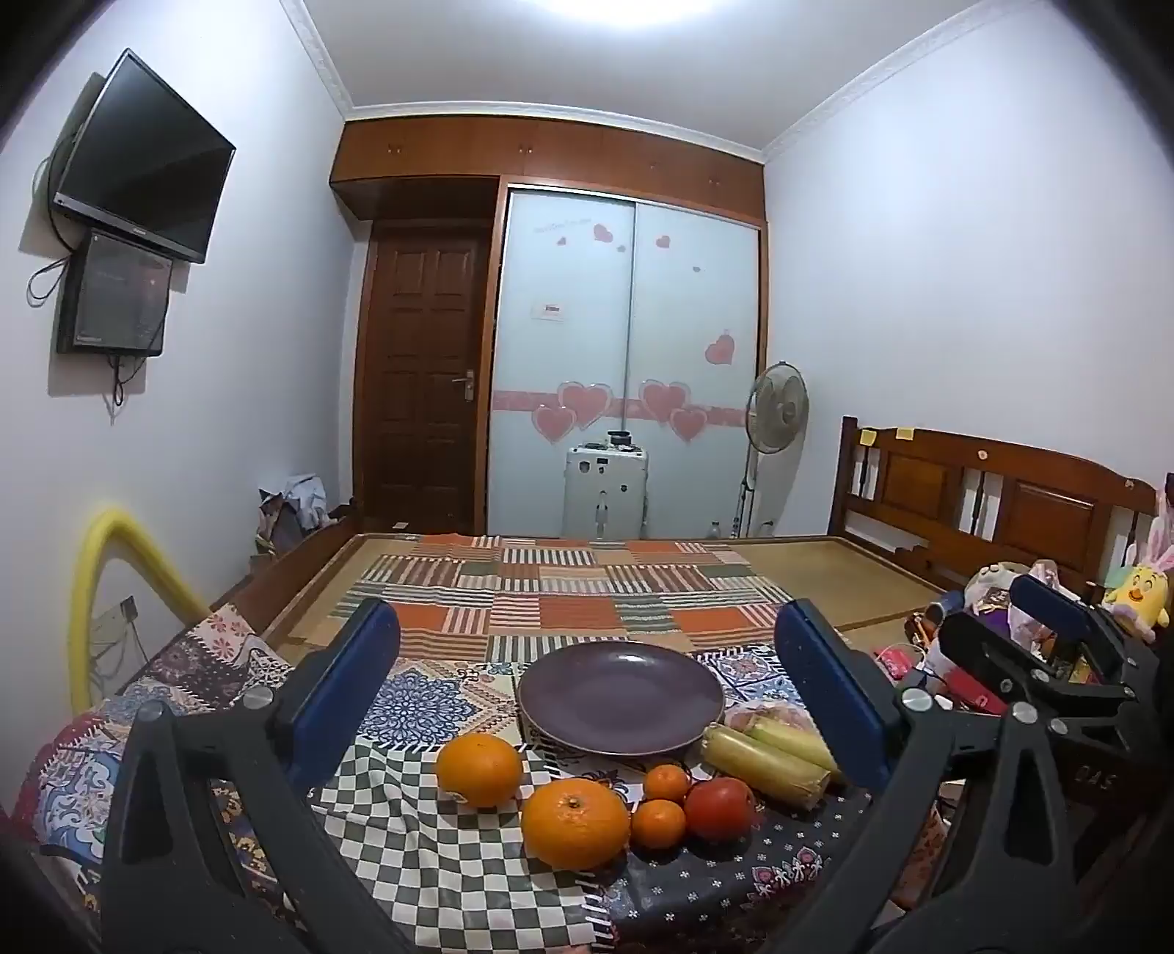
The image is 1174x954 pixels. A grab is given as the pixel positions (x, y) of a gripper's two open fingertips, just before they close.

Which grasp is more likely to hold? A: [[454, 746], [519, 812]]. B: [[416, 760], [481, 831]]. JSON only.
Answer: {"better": "A", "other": "slips"}

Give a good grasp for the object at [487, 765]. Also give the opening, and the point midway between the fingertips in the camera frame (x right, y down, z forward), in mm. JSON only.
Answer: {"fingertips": [[423, 780], [537, 775]], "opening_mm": 85, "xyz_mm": [-79, 224, 268]}

